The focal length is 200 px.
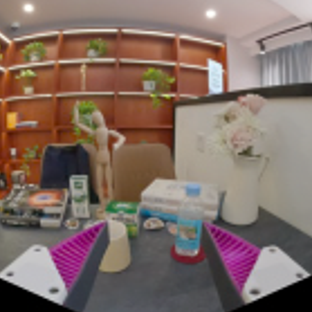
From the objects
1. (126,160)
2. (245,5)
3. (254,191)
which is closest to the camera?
(254,191)

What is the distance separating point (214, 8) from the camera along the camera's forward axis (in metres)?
1.667

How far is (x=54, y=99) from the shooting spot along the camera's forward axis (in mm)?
2124

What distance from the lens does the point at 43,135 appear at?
7.675 ft

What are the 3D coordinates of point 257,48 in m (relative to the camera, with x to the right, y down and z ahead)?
(1.468, -1.531, 2.229)

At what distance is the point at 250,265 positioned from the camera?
8.2cm

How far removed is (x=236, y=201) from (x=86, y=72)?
2355 millimetres

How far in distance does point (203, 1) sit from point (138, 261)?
2.301m

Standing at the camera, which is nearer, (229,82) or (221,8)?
(221,8)

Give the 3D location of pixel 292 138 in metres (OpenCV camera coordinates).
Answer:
(0.413, -0.049, 0.483)

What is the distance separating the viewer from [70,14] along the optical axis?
70.07 inches

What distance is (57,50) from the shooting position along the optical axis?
6.436 ft

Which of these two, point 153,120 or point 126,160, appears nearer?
point 126,160

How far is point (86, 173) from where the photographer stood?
3.231 ft

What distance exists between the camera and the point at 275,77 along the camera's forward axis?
216.2 centimetres

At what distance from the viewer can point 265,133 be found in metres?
0.461

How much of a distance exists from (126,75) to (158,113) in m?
0.651

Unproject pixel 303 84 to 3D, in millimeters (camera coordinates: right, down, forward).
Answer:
(423, -197, 406)

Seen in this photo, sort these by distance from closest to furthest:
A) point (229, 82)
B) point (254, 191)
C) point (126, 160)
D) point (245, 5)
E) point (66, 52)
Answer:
point (254, 191) → point (126, 160) → point (245, 5) → point (66, 52) → point (229, 82)

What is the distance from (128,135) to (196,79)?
121.0 centimetres

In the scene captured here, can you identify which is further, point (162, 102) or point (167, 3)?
point (162, 102)

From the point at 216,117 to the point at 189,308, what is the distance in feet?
1.688

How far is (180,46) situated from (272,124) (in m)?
2.308
